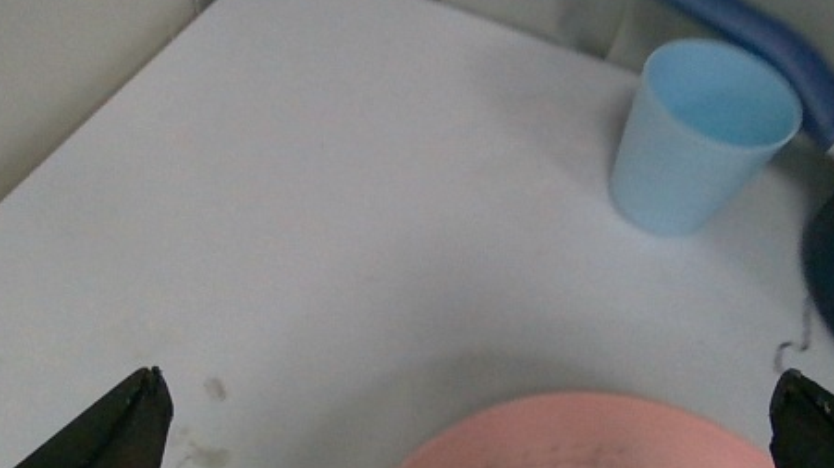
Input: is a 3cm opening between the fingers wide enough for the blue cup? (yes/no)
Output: no
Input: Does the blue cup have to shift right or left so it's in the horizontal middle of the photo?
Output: left
